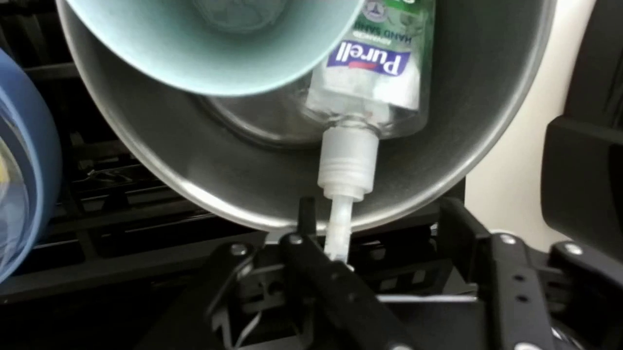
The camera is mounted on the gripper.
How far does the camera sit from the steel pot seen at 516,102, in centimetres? 17.6
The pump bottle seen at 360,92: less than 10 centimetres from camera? no
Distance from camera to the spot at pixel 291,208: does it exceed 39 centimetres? no
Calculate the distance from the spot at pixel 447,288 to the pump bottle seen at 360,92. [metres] 0.237
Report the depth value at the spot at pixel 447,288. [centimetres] 33.1
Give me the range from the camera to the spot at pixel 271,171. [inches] 8.6
